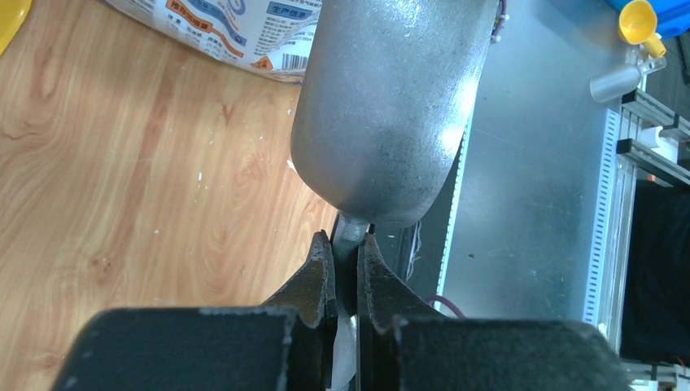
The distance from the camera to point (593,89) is 67.4cm.
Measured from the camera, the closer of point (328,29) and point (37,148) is point (328,29).
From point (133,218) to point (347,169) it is 33.2cm.
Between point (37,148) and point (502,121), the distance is 59.2cm.
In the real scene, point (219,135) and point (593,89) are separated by 69.3cm, point to point.
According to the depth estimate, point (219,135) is 38.3cm from the camera.
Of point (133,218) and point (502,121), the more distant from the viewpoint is point (502,121).
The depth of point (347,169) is 9.6cm.
